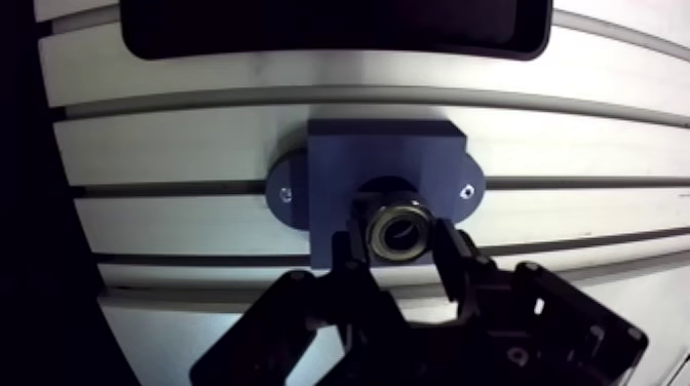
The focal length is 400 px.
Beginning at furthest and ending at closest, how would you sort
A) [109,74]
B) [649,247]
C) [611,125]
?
[649,247], [611,125], [109,74]

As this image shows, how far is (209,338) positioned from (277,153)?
139 mm

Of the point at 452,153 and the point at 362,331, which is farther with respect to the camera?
the point at 452,153

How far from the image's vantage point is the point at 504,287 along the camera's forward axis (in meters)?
0.113

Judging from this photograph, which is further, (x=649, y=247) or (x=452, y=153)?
(x=649, y=247)

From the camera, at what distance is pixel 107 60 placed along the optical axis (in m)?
0.171

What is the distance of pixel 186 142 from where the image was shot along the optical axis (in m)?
0.196

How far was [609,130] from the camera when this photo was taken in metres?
0.203

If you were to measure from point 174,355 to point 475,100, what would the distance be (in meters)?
0.264

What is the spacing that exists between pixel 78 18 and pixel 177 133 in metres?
0.088

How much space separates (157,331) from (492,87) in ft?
0.855

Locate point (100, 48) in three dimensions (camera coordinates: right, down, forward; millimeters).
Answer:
(-118, -76, 167)

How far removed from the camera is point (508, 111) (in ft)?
0.642

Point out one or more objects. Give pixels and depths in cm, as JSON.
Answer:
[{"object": "small screw", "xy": [468, 190], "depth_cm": 20.9}]

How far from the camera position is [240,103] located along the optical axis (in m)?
0.192

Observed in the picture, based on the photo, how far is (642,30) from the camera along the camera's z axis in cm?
16.9

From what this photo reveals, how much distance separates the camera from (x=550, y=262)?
25.1cm

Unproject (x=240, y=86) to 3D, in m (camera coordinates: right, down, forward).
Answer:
(-0.044, -0.054, 0.184)
